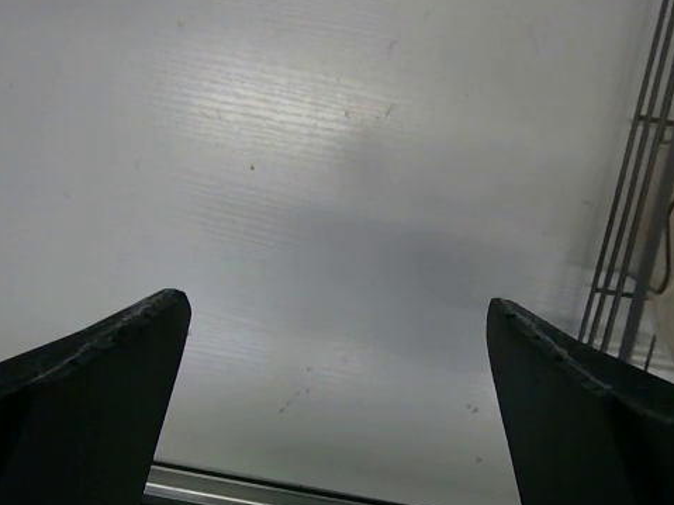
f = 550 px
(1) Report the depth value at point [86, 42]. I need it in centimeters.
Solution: 35.1 cm
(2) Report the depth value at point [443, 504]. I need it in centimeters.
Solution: 40.2 cm
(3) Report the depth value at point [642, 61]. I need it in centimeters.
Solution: 33.7 cm
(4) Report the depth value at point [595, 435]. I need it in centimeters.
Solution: 8.1 cm
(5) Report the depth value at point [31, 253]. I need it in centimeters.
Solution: 37.9 cm
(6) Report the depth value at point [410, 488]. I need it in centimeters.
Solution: 40.1 cm
